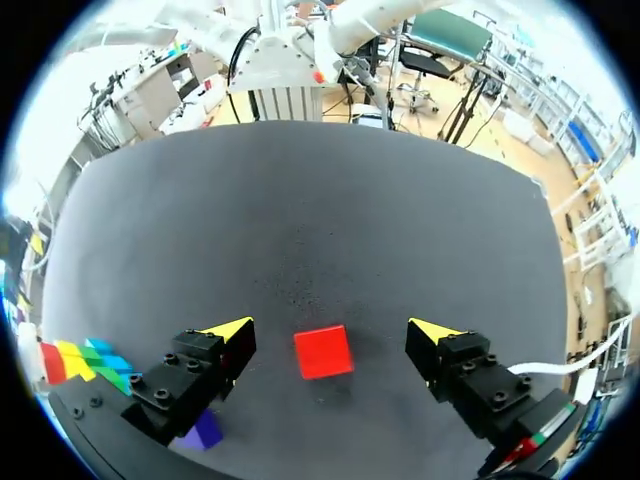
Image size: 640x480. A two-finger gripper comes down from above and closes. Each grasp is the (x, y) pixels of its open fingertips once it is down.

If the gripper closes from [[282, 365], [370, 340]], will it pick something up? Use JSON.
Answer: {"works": true}

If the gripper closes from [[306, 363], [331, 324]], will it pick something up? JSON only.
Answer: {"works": false, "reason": "too_narrow"}

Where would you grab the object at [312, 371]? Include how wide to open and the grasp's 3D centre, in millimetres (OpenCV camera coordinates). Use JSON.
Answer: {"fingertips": [[287, 355], [362, 341]], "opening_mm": 53, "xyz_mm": [-4, 73, 133]}

